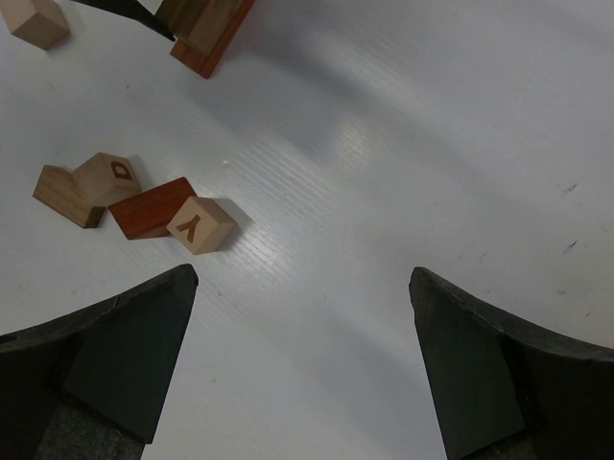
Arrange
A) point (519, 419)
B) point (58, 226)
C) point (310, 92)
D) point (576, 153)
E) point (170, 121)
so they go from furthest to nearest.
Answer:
point (58, 226) > point (170, 121) > point (310, 92) > point (576, 153) > point (519, 419)

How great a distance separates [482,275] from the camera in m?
0.245

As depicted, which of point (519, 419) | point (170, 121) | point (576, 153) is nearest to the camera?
point (519, 419)

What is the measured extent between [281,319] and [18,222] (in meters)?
0.257

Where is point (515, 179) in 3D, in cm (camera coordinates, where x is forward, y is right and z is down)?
(23.9, 12.8, -3.1)

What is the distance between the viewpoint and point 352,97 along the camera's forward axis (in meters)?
0.262

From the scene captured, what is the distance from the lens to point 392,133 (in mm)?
256

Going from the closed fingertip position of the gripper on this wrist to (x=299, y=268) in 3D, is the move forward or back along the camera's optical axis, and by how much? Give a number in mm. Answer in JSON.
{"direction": "forward", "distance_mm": 124}

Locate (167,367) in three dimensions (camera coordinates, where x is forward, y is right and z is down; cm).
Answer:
(12.4, -4.9, 4.6)

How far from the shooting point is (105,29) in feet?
1.010

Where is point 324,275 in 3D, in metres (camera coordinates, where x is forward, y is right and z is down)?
(0.269, 0.007, 0.034)

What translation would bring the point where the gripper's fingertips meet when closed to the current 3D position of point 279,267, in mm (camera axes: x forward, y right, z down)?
(128, -20, 11)

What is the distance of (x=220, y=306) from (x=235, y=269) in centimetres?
3.1

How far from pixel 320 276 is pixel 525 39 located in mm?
203

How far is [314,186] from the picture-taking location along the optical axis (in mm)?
270

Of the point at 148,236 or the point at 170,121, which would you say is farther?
the point at 170,121

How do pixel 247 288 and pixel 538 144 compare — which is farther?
pixel 247 288

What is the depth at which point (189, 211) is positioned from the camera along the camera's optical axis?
0.858 ft

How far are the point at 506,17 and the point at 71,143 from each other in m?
0.344

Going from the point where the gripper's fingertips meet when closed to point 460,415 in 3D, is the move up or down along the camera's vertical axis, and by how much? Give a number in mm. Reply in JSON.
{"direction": "down", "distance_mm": 31}

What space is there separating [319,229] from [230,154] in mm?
89

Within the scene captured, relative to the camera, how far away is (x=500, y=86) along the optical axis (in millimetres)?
240

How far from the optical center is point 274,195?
0.277 meters

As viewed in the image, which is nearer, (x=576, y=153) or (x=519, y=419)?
(x=519, y=419)

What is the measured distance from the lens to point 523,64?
23.6cm

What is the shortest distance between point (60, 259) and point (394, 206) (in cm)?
28.5

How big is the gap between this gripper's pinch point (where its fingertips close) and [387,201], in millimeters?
127
